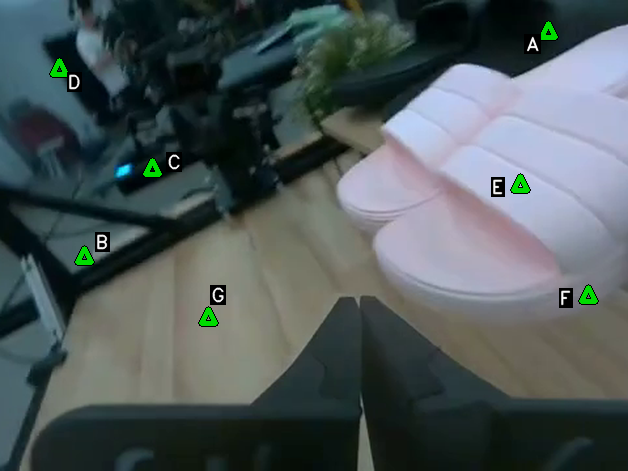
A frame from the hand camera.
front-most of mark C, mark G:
mark G
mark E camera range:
18.8 centimetres
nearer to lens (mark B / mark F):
mark F
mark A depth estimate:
33.2 centimetres
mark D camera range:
450.2 centimetres
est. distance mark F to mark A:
25.4 centimetres
